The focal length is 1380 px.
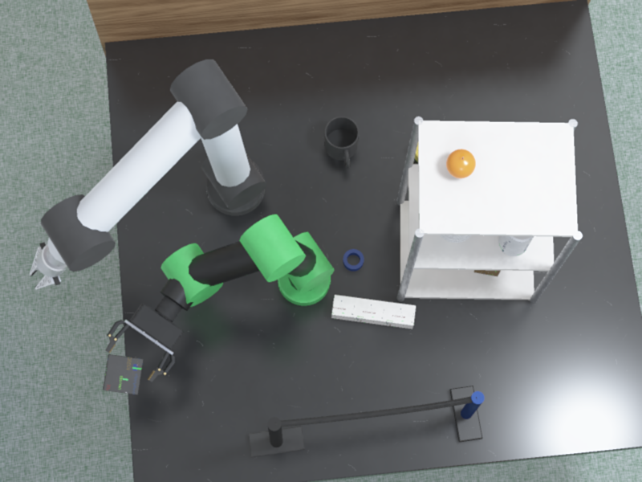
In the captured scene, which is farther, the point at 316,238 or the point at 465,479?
the point at 465,479

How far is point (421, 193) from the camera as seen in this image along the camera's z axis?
277.7 cm

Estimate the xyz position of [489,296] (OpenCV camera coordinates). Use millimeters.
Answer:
(401, 132, 3270)

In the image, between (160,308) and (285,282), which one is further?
(285,282)

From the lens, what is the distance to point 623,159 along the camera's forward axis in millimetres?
4055

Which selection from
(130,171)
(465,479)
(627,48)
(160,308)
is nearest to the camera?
(130,171)

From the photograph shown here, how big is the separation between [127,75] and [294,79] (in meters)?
0.417

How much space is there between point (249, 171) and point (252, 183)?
3.3cm

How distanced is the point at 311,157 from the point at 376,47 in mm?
333

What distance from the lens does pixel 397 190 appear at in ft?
10.998

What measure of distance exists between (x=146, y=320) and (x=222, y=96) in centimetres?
56.2

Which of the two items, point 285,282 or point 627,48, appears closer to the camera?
point 285,282

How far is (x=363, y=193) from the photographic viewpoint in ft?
10.988

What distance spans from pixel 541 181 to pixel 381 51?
810 millimetres

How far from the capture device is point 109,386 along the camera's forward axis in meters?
2.954

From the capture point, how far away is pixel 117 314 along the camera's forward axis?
12.810 ft

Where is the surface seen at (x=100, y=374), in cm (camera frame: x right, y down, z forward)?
(-61.7, 37.4, 385.6)

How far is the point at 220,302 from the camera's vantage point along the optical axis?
3269 mm

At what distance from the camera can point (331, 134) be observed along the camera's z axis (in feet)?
11.108

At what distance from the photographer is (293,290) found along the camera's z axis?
10.641 ft

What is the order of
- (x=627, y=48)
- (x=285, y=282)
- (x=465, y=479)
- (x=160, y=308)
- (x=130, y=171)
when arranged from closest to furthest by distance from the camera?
(x=130, y=171), (x=160, y=308), (x=285, y=282), (x=465, y=479), (x=627, y=48)

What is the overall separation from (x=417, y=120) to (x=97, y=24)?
0.953 metres

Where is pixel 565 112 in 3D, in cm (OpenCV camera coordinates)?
(60.6, -31.9, 341.5)
